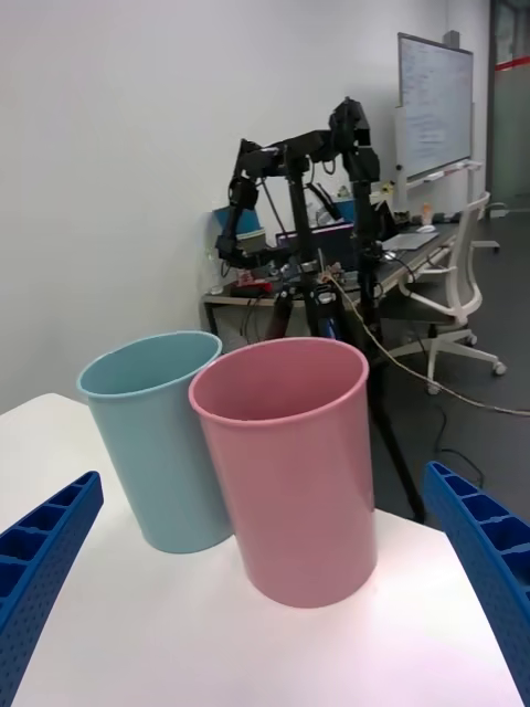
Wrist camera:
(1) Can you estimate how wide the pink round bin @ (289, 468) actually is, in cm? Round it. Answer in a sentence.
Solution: The physical width of the pink round bin @ (289, 468) comes out to 14 centimeters.
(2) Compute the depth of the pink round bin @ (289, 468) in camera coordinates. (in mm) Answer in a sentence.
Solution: The estimated depth of the pink round bin @ (289, 468) from the camera is 345 millimeters.
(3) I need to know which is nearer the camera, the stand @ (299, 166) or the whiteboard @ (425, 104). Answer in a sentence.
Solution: Between the stand @ (299, 166) and the whiteboard @ (425, 104), the lens is nearest to the stand.
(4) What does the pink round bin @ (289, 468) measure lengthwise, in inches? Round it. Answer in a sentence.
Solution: In the real world, the longest dimension of the pink round bin @ (289, 468) is about 10 inches.
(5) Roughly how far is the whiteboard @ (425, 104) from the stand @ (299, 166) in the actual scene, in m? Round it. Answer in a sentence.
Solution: The real-world distance between the whiteboard @ (425, 104) and the stand @ (299, 166) is approximately 3.05 meters.
